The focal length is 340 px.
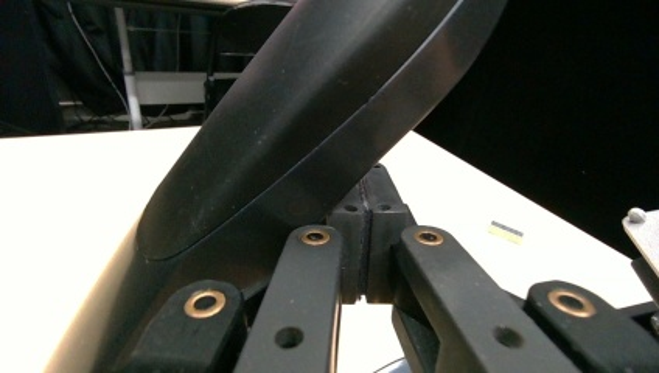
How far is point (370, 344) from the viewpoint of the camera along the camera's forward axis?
0.232m

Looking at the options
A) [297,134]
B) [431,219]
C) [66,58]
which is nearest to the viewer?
[297,134]

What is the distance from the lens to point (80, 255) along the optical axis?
0.261 meters

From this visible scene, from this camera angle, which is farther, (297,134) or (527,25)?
(527,25)

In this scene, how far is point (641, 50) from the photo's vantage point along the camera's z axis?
0.709m

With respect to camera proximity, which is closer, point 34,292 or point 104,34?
point 34,292

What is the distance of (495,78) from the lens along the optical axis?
1019mm

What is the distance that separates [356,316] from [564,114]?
0.890m

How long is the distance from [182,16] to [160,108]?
0.482 m

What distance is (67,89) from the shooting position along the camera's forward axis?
5.440 feet

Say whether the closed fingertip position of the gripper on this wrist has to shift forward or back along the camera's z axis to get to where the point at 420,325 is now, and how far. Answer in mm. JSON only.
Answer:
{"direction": "back", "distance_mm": 41}

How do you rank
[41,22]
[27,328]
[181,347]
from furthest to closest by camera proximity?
[41,22] > [27,328] > [181,347]

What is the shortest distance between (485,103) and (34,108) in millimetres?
1655

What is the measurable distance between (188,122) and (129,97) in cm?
47.1

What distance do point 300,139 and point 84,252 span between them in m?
0.275

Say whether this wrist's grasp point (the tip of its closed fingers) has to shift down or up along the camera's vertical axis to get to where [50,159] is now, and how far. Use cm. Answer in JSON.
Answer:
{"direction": "up", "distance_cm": 3.6}

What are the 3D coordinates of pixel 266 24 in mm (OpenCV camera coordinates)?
(-184, -487, 1008)

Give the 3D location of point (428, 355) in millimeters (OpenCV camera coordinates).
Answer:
(20, 33, 65)

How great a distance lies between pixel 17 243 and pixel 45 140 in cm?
19.6

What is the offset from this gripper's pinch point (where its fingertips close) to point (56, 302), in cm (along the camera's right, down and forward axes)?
(-19.3, 7.2, 11.1)

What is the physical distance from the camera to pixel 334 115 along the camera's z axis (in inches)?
2.79

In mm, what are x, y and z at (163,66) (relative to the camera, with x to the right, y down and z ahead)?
(-864, -632, 1765)

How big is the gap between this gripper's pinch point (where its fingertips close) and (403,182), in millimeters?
341

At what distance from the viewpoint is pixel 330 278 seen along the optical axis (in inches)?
2.39

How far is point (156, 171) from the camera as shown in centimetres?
37.8

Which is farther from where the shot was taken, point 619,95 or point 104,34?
point 104,34

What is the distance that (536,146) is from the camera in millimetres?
933
